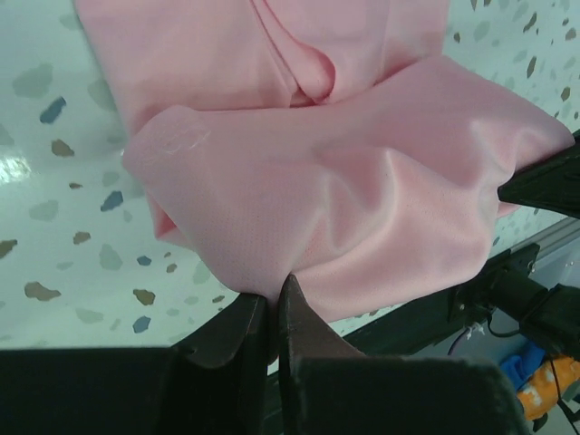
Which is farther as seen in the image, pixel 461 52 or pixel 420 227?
pixel 461 52

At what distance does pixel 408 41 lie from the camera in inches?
10.50

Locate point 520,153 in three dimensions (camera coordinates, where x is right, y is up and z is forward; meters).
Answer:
(0.126, 0.037, 0.195)

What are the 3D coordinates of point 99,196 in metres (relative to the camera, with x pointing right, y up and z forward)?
(-0.117, 0.014, 0.209)

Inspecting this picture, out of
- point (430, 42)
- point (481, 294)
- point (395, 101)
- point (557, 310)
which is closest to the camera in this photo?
point (395, 101)

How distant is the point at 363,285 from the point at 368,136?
9.6 cm

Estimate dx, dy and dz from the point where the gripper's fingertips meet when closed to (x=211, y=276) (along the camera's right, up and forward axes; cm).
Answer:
(-5.8, -2.0, 13.0)

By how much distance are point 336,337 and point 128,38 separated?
183 millimetres

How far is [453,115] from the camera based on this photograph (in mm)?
204

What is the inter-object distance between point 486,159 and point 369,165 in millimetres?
68

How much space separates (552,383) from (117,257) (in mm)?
942

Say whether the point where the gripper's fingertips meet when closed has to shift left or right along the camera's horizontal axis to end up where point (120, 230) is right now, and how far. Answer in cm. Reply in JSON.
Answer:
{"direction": "left", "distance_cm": 10.4}

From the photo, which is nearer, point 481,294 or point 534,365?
point 481,294

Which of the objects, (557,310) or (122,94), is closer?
(122,94)

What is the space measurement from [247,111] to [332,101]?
0.202ft

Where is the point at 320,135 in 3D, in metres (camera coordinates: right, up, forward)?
(0.015, 0.052, 0.216)

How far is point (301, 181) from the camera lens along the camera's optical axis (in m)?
0.155

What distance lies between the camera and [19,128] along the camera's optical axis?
0.575 ft

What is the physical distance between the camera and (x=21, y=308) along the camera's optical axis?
0.216 metres

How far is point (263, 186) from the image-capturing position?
0.482ft

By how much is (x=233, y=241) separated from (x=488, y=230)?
14.4 cm

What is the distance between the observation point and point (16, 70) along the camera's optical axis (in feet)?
0.542

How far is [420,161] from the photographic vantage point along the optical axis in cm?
19.8

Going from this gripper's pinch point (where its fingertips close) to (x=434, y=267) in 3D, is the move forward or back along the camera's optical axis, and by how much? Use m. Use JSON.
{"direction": "forward", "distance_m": 0.036}

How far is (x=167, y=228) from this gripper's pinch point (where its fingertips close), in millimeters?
87

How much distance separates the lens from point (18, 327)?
22.0 centimetres

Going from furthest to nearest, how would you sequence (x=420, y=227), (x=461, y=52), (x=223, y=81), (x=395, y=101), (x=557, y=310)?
(x=557, y=310) > (x=461, y=52) > (x=395, y=101) > (x=223, y=81) > (x=420, y=227)
